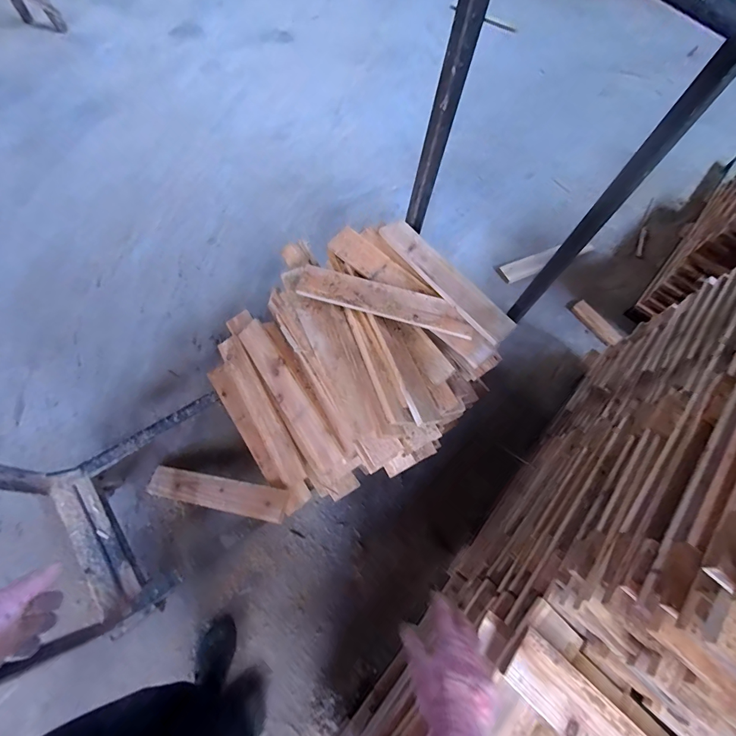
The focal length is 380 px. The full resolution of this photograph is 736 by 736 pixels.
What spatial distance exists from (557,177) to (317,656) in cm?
223.2

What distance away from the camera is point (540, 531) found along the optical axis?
0.79 m

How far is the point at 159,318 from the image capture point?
1469 mm

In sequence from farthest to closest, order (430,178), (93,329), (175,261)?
(175,261)
(93,329)
(430,178)

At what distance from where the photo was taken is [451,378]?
1000mm

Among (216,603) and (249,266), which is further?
(249,266)

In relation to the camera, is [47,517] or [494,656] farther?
[47,517]

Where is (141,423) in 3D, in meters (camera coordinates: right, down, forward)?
(-0.790, 0.194, 1.331)

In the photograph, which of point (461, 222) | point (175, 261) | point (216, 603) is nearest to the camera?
point (216, 603)

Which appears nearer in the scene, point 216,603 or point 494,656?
point 494,656

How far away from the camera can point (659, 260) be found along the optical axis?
1860 mm

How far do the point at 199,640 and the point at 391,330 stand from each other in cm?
98.3

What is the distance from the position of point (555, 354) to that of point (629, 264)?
791 millimetres

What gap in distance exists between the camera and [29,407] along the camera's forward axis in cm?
129.9

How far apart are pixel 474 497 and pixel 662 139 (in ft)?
3.66

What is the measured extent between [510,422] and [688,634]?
1023 mm

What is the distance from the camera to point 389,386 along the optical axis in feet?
3.12

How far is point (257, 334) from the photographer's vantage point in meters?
1.13

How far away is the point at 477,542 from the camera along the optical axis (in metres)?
1.02

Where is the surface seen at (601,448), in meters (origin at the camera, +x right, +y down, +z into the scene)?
(0.522, 0.180, 0.852)

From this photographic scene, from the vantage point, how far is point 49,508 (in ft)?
3.86

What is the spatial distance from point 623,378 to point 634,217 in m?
1.49

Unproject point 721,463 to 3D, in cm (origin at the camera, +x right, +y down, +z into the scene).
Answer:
(51.2, 13.8, 55.3)
